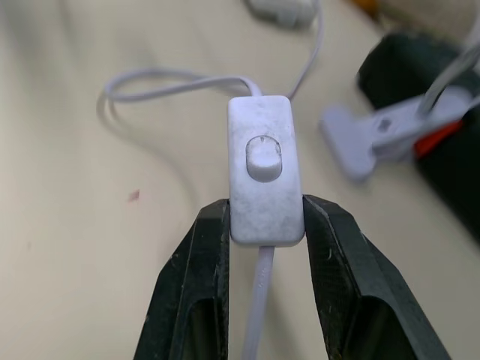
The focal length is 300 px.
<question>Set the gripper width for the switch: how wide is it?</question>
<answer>1.1 cm</answer>
